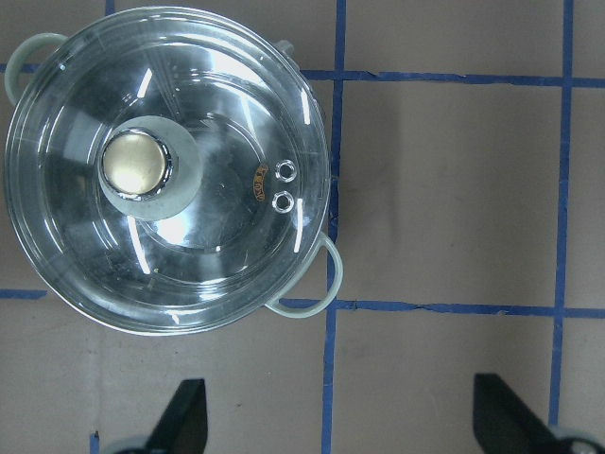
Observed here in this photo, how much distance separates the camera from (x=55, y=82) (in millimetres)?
326

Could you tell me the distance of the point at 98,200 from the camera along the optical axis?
1.255ft

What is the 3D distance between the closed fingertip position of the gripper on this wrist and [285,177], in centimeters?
22.3

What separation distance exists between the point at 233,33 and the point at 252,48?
0.057 feet

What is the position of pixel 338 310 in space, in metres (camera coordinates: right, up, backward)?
(0.036, -0.087, -0.457)

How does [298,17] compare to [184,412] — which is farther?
[298,17]

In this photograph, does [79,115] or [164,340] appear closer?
[79,115]

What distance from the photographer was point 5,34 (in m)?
0.46

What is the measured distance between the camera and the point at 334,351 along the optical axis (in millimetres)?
457

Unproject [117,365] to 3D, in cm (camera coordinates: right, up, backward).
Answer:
(-19.5, -14.5, -45.9)

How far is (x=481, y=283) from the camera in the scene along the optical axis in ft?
1.49

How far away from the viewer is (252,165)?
0.41 m

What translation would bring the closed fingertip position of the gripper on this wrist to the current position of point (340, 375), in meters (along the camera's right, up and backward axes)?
(0.026, -0.096, -0.297)

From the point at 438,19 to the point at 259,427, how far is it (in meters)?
0.46

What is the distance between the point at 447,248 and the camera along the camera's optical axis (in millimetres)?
454

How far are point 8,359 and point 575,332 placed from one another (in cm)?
59.2

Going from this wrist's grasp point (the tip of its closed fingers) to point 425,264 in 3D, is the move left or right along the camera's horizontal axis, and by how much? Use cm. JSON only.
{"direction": "right", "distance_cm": 11.4}

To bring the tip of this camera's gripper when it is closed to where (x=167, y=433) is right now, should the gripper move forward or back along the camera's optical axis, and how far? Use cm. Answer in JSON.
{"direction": "back", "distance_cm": 4.8}

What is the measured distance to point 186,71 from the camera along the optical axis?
0.37 m

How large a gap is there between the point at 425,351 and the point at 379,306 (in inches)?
2.63

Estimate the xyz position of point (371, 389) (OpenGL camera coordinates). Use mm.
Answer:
(70, -169, -457)

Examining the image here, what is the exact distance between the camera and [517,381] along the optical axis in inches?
17.91

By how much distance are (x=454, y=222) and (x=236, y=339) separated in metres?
0.26

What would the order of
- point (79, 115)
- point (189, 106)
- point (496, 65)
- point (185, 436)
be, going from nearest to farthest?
point (185, 436) → point (79, 115) → point (189, 106) → point (496, 65)

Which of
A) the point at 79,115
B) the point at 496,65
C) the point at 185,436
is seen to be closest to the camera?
the point at 185,436

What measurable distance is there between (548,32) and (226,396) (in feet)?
1.65
